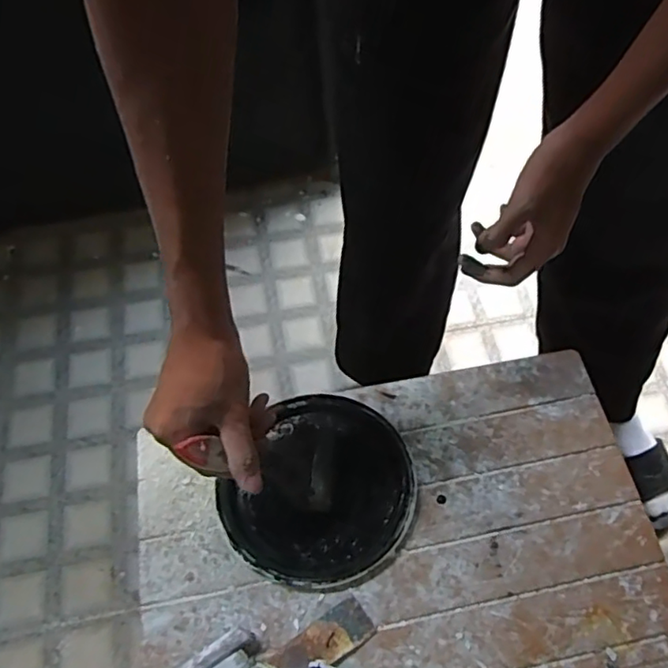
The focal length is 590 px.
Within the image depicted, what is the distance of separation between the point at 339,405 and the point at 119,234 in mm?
914

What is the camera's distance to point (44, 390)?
1133 millimetres

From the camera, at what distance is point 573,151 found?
0.450 metres

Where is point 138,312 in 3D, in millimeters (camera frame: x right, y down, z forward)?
(-380, -37, 1221)

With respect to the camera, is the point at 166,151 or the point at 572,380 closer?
the point at 166,151

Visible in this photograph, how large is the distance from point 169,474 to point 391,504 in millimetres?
207

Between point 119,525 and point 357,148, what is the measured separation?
0.731 metres

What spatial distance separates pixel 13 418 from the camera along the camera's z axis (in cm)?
109.8

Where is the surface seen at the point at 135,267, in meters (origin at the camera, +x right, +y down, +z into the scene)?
(-0.401, -0.130, 1.280)

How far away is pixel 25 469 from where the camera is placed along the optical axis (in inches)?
40.98

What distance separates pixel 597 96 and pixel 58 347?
1.045 meters

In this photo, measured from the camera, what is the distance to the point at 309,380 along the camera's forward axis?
3.709 ft

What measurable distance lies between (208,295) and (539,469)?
0.339m

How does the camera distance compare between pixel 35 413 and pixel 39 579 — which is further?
pixel 35 413

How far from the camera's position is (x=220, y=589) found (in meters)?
0.497

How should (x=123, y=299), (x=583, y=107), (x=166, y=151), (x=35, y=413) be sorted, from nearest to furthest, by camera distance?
1. (x=166, y=151)
2. (x=583, y=107)
3. (x=35, y=413)
4. (x=123, y=299)

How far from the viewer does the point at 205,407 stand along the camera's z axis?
42.8 centimetres

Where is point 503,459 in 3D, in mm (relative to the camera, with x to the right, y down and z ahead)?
(162, 121, 548)

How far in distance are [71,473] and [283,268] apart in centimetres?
56.2

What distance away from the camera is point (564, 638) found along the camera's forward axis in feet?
1.500

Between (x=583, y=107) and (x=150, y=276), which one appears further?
(x=150, y=276)

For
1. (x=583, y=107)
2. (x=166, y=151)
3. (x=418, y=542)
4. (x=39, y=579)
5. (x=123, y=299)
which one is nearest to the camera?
(x=166, y=151)

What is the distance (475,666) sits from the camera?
0.451 meters
